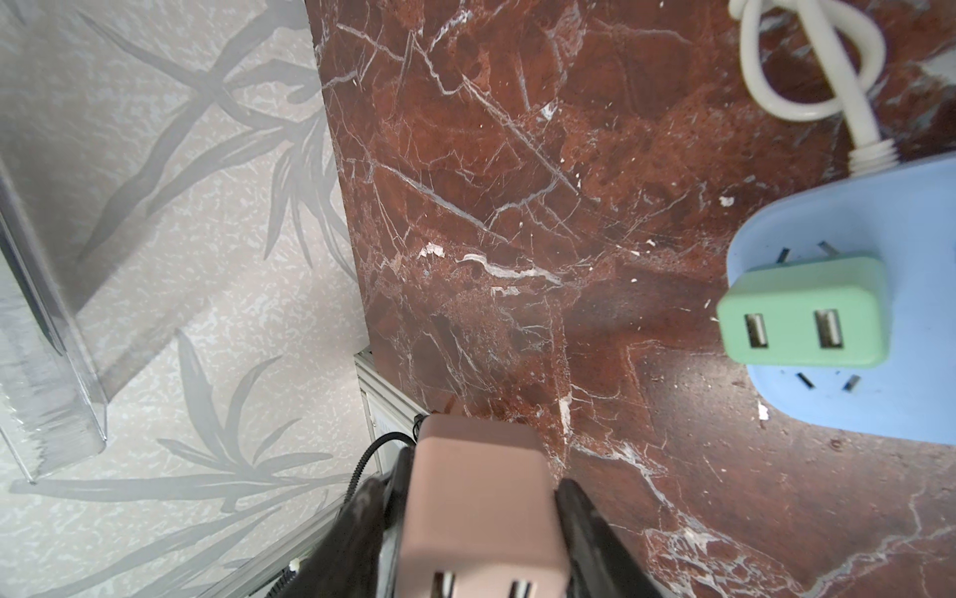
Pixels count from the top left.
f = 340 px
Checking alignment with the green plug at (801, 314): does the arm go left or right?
Right.
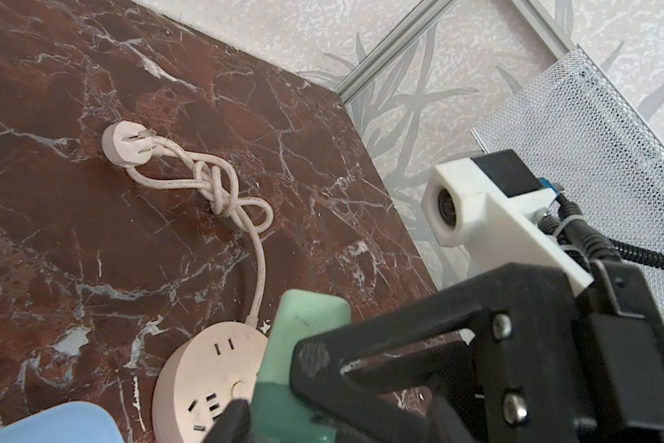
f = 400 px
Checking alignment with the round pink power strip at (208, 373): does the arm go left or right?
Left.
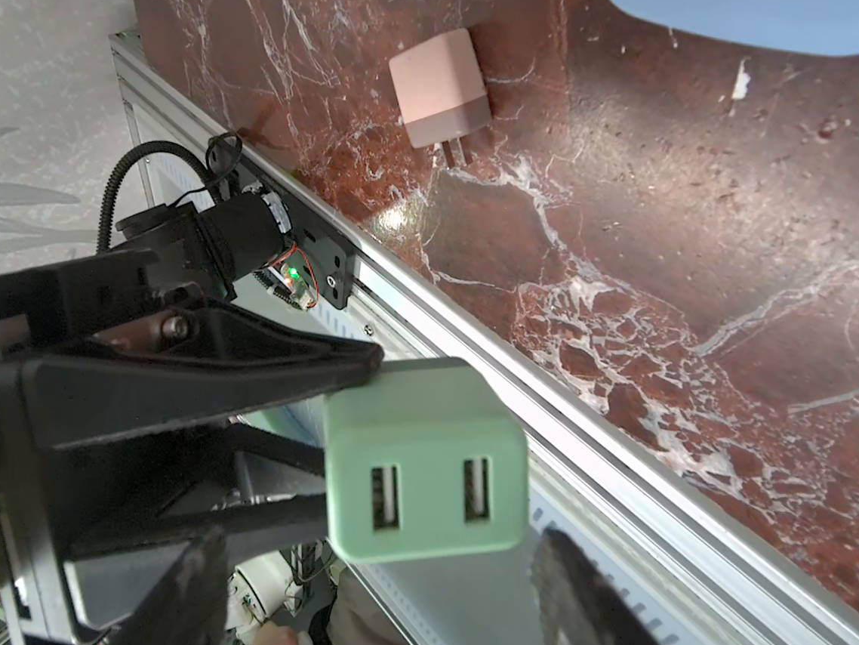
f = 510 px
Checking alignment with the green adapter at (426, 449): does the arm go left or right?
Right.
